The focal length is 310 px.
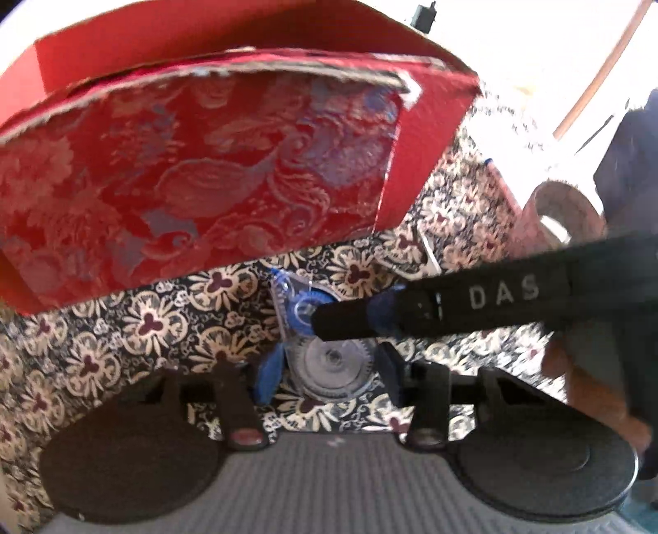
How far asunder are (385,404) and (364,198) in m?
0.119

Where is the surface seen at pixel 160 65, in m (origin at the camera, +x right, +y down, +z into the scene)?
(-0.057, -0.066, 0.068)

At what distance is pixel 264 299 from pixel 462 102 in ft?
0.513

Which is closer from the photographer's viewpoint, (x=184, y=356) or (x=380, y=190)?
(x=184, y=356)

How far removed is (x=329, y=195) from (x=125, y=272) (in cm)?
12.3

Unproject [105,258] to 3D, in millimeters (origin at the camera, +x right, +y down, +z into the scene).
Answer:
(-120, -7, 124)

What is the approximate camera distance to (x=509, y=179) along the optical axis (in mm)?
293

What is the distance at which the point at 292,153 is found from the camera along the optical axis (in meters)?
0.123

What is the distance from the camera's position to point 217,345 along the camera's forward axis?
15.8cm

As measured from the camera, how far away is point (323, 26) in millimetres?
217

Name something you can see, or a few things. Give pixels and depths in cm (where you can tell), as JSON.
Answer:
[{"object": "red box", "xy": [213, 164], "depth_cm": 11.0}, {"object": "clear correction tape dispenser", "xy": [325, 352]}]

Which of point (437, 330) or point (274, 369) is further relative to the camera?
point (274, 369)

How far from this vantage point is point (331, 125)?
116 mm

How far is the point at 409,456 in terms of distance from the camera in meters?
0.054

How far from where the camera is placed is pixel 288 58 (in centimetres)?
8.3

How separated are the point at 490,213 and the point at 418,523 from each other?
0.943 ft

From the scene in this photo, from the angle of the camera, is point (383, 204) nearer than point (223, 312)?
No

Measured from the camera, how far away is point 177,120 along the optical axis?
0.276 ft
